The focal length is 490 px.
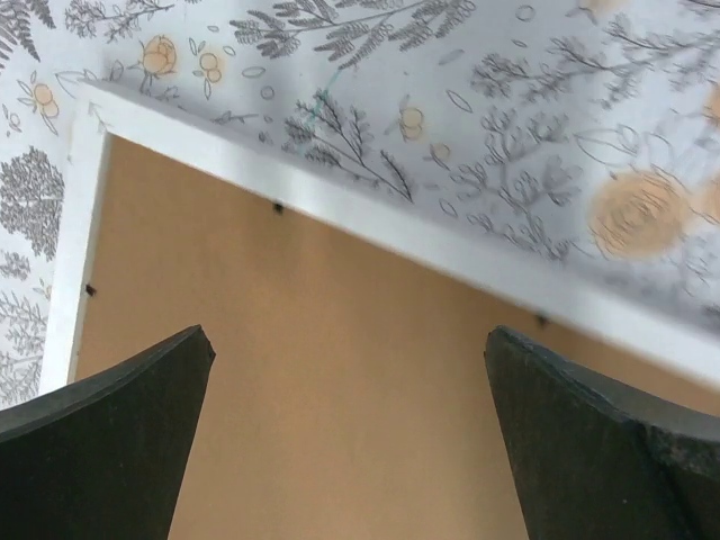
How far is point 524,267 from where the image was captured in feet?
0.74

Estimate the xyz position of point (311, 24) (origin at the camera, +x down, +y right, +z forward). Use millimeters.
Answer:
(-110, -22, 217)

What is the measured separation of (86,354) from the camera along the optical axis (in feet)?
0.96

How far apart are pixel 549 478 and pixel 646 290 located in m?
0.16

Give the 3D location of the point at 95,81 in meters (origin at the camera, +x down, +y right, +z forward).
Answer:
(-0.095, -0.134, 0.241)

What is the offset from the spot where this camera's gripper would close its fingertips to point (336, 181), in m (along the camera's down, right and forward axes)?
(-0.062, -0.007, 0.084)

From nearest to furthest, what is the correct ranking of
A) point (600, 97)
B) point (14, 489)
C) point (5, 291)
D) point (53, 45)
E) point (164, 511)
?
point (14, 489) → point (164, 511) → point (600, 97) → point (53, 45) → point (5, 291)

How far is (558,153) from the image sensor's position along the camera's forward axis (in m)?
0.21

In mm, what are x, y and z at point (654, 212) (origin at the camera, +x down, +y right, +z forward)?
(-25, 128, 214)

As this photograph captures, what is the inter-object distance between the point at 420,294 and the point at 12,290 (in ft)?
0.83

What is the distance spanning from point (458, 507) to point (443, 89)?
0.22 m

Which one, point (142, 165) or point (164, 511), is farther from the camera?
point (142, 165)

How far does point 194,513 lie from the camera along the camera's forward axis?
1.031 feet

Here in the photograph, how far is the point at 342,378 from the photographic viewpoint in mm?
263

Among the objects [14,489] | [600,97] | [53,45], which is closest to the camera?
[14,489]

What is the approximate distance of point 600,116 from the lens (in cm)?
20.6

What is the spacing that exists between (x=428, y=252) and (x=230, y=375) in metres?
0.14

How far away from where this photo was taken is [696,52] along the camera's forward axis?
19.3 centimetres

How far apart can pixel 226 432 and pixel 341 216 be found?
0.15 metres

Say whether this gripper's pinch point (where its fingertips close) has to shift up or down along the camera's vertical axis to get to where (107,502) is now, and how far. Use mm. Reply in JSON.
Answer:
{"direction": "down", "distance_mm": 22}

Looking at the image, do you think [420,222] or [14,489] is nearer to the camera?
[14,489]

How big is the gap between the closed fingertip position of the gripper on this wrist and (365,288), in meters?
0.10

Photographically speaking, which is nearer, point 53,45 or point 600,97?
point 600,97

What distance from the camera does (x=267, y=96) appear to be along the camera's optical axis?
0.754 ft

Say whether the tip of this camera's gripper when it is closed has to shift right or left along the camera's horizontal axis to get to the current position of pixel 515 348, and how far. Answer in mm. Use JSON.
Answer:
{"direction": "right", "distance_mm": 43}

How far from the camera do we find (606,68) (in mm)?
201
